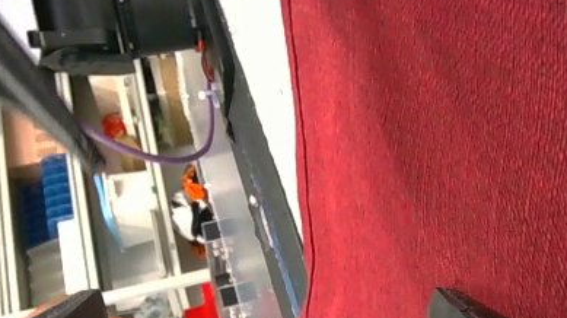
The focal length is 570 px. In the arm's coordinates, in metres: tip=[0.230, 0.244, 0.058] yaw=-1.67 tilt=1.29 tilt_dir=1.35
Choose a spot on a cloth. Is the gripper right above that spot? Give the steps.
Cloth: at (525, 113)
Spot straight below the gripper: (428, 262)
Error right in the image: about 0.021 m
Error up in the image: about 0.060 m
Image right, in the arm's axes = (cos(yaw), sin(yaw)) = (cos(-1.67), sin(-1.67)) = (-0.099, -0.995)
Image up, in the arm's axes = (-sin(yaw), cos(yaw)) = (0.995, -0.099)
Move = error right * image right + error up * image up = 0.021 * (-0.099, -0.995) + 0.060 * (0.995, -0.099) = (0.058, -0.027) m
New position = tip + move = (0.230, 0.244) + (0.058, -0.027) = (0.288, 0.217) m
Distance to move = sqrt(0.058^2 + (-0.027)^2) = 0.064 m
Lined up (within 0.02 m)? 0.064 >= 0.02, so no
